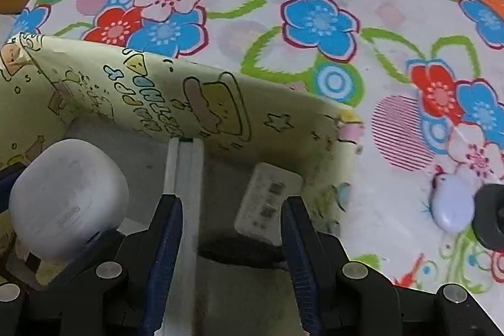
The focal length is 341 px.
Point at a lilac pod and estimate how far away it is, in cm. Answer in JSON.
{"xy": [452, 207], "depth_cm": 20.0}
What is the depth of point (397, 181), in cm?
22.1
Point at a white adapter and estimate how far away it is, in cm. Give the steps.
Pixel: (266, 198)
Opposite edges: (254, 240), (281, 169)
Size in the image = sqrt((281 - 254)^2 + (240 - 169)^2) = 76 px
Actual size: about 3.8 cm
Distance = focal length * actual size / size in the image = 341 * 3.8 / 76 = 17.1 cm
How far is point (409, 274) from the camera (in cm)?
18.9
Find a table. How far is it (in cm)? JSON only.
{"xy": [393, 8], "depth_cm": 29.8}
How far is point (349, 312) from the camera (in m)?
0.065
